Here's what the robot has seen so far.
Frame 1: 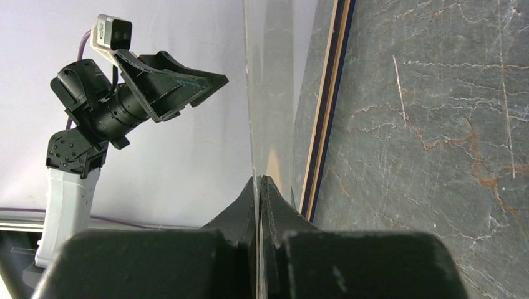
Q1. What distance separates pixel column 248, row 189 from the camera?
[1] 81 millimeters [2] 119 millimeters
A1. 2

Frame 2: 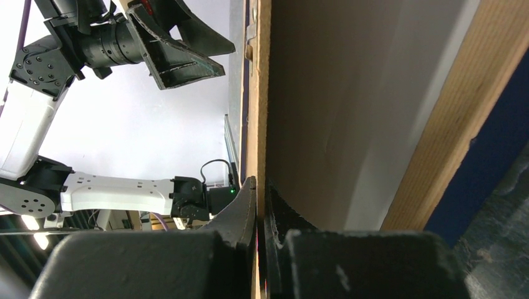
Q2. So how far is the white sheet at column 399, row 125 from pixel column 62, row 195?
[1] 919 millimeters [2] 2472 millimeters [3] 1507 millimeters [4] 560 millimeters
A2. 4

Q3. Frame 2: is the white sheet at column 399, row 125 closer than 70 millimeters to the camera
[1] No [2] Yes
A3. 1

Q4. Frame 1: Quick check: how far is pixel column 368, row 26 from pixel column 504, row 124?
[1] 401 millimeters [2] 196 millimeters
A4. 2

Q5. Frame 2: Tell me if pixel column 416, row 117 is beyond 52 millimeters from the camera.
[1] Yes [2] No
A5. 1

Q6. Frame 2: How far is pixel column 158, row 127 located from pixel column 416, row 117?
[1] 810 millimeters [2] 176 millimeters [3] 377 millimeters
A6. 1

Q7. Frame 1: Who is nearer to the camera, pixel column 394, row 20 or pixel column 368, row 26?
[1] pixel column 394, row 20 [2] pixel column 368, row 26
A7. 1

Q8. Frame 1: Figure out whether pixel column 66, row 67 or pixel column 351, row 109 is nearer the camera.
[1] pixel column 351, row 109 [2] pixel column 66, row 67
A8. 1

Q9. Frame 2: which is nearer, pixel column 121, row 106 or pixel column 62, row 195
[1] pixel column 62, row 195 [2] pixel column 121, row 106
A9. 1

